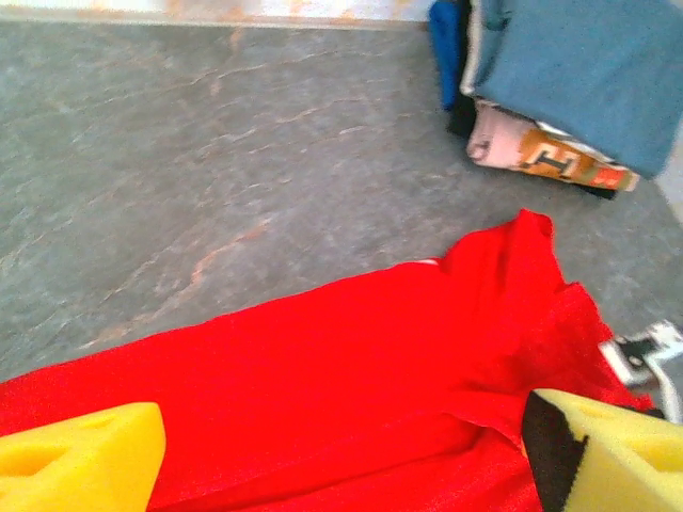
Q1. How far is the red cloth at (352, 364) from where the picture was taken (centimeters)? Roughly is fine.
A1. Roughly 35 cm.

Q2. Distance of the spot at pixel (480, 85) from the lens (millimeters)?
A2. Looks like 402 mm.

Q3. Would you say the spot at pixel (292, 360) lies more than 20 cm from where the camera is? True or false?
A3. true

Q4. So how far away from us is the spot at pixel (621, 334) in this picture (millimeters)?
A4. Approximately 477 mm.

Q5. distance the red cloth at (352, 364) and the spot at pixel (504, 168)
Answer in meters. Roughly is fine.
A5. It comes to 0.30 m.

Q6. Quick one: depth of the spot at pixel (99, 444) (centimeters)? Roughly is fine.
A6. The spot at pixel (99, 444) sits about 7 cm away.

